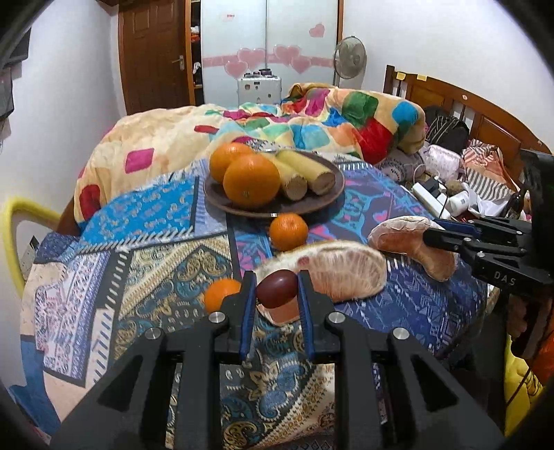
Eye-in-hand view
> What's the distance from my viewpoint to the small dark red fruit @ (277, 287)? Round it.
4 inches
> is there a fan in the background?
yes, there is
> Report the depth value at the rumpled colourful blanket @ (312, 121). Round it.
27 inches
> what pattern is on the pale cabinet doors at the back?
pink hearts
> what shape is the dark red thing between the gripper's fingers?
it's round, like a small ball.
